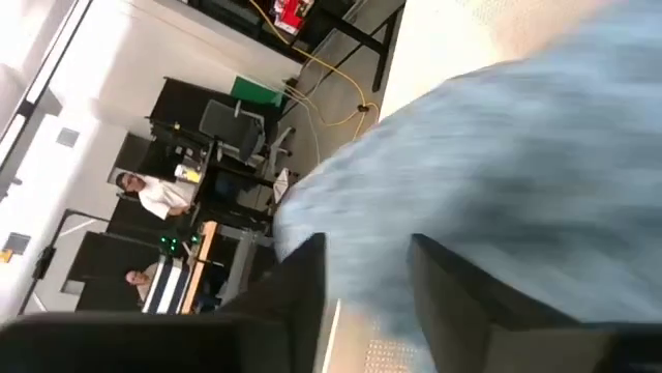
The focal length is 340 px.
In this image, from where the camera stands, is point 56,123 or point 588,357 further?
point 56,123

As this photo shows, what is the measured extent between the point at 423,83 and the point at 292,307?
0.299m

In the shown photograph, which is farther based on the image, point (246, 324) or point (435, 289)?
point (435, 289)

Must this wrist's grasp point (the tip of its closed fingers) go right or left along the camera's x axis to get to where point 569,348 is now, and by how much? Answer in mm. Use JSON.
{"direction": "right", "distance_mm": 20}

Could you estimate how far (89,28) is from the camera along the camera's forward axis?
292.5 centimetres

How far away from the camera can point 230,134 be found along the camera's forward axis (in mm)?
3050

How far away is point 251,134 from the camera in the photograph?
10.148ft

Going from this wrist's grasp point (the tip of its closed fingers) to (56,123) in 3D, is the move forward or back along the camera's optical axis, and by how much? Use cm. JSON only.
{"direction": "forward", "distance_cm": 279.9}

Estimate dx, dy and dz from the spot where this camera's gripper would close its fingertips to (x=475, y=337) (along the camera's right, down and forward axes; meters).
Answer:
(0.018, 0.010, -0.044)

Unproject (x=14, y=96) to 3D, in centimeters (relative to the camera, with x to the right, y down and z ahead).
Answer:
(-257.2, -75.8, 267.6)

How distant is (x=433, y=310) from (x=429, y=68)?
287 mm

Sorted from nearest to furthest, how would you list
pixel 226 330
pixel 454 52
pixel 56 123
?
pixel 226 330 → pixel 454 52 → pixel 56 123

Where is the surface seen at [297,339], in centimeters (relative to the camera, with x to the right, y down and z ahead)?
(-0.7, 2.8, 6.4)

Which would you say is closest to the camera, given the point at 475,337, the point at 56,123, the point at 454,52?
the point at 475,337

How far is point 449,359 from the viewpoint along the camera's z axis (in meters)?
0.077

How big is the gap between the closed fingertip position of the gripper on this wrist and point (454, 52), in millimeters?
271

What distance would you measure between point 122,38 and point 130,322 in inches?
150.05

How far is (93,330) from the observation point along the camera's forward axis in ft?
0.118

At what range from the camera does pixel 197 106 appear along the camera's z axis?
3.174 meters

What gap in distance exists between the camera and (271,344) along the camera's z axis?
47 millimetres

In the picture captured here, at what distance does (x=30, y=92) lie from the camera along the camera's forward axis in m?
2.722

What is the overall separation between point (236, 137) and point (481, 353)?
3177 mm

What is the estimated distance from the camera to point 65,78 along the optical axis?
2896 millimetres

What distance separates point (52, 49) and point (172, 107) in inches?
38.90

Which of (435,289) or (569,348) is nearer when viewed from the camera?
(569,348)

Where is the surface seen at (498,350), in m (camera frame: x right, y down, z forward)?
(0.029, 0.028, 0.058)
